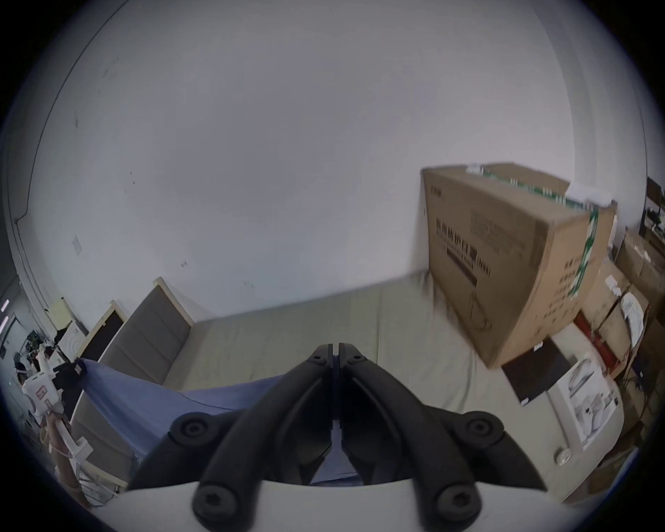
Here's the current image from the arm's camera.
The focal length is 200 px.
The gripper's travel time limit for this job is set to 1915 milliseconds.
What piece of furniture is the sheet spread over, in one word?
Bed

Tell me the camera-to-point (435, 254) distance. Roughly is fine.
33 inches

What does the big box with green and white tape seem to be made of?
It seems to be made of cardboard.

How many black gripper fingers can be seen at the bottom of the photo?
There are two black gripper fingers.

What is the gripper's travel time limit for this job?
The travel time limit is 1915 milliseconds.

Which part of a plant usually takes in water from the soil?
The roots

